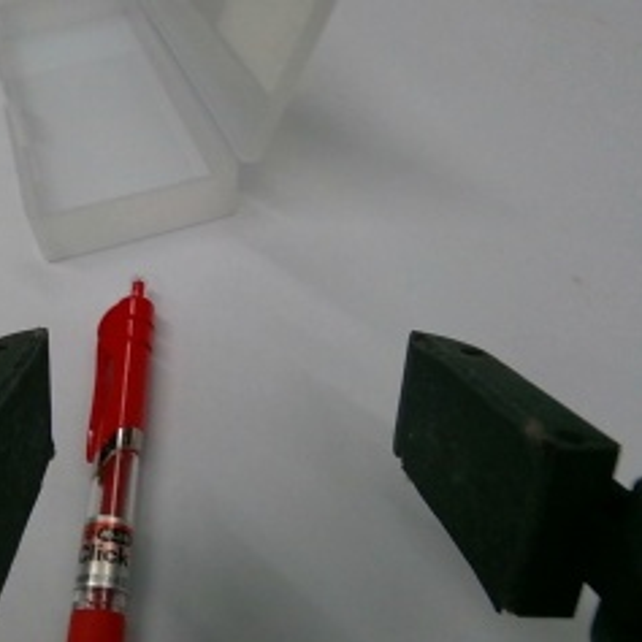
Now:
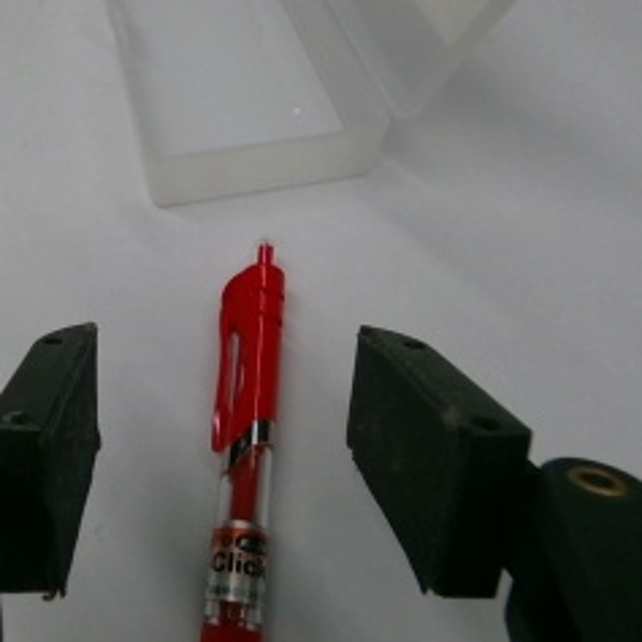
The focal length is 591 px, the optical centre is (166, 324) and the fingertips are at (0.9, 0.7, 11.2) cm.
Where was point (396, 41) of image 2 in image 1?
[237, 96]
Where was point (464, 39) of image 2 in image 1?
[282, 84]
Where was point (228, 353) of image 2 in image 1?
[103, 376]
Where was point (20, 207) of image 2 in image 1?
out of view
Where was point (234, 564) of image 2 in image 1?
[95, 553]
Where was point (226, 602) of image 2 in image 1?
[88, 587]
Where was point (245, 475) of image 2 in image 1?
[111, 476]
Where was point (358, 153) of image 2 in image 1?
[221, 194]
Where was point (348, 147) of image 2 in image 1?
[212, 190]
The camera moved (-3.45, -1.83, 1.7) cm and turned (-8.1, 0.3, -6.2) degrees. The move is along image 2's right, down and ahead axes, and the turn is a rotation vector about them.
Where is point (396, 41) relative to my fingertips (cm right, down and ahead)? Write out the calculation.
Match in image 1: (237, 96)
Lens distortion: small
Corrected for the turn = (237, 96) rotated by (8.1, -0.3, 6.2) degrees = (269, 4)
Disparity in x = 269 − 396 = -127 px
Pixels from centre = 269 − 166 = 103 px
Depth = (focal length × move right − pixels from centre × move ahead) / disparity = (591 × (-3.45) − 103 × 1.7) / (-127) = (-2038.95 − 175.1) / (-127) = -2214.05 / (-127) = 17.4 cm
Right of the camera = (x − centre x) × depth / focal length = (396 − 166) × 17.4 / 591 = 6.8 cm
Down from the camera = (y − centre y) × depth / focal length = (41 − 324) × 17.4 / 591 = -8.3 cm
Offset = (right, down, depth) − fingertips = (6.8, -8.3, 17.4) − (0.9, 0.7, 11.2) = (5.9, -9.0, 6.2) cm
Would closing now pinch that exact spot? no
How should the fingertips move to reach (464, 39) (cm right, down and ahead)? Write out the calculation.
Match in image 1: (282, 84)
Lens distortion: small
Corrected for the turn = (282, 84) rotated by (8.1, -0.3, 6.2) degrees = (319, -4)
Disparity in x = 319 − 464 = -145 px
Pixels from centre = 319 − 166 = 153 px
Depth = (focal length × move right − pixels from centre × move ahead) / disparity = (591 × (-3.45) − 153 × 1.7) / (-145) = (-2038.95 − 260.1) / (-145) = -2299.05 / (-145) = 15.9 cm
Right of the camera ≈ 8.1 cm
Down from the camera ≈ -7.8 cm
Offset = (right, down, depth) − fingertips = (8.1, -7.8, 15.9) − (0.9, 0.7, 11.2) = (7.2, -8.5, 4.7) cm
Would closing now pinch that exact spot? no
